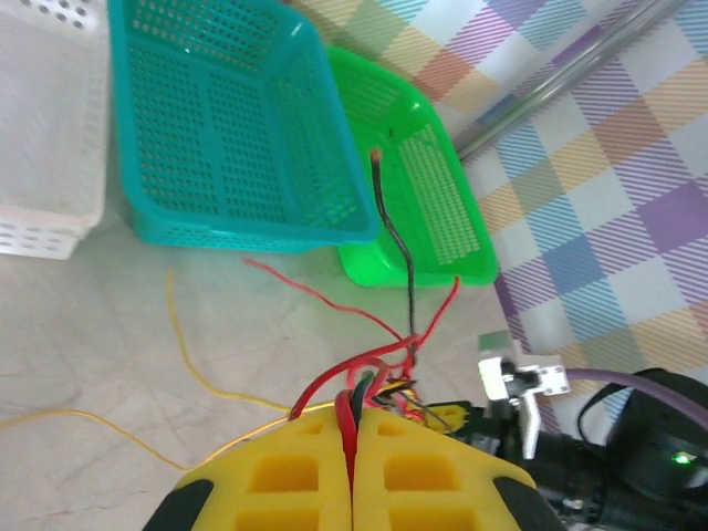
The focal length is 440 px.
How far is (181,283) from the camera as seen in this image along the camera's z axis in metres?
0.423

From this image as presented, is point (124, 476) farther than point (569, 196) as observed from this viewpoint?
No

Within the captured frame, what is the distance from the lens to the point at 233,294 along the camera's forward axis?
17.90 inches

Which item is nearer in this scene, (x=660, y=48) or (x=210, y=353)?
(x=210, y=353)

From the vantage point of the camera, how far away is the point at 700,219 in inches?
25.77

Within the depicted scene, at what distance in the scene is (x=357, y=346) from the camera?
53.3 centimetres

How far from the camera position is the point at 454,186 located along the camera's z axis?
2.297 feet

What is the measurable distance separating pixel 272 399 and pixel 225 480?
0.386 metres

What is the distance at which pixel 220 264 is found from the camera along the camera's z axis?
46.0 cm

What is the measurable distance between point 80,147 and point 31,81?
3.08 inches

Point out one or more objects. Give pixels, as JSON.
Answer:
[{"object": "dark wire", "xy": [356, 401]}, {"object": "stray yellow wire", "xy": [179, 337]}]

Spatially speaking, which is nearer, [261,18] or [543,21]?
[261,18]

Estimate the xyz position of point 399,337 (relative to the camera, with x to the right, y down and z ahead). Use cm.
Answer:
(7.0, 9.5, 58.5)

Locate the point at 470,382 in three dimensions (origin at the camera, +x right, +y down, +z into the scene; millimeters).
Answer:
(183, 172, 645)

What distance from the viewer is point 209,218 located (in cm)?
35.0

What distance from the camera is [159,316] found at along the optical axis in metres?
0.395

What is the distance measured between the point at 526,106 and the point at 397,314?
0.544 metres

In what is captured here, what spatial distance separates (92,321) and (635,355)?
0.767 meters
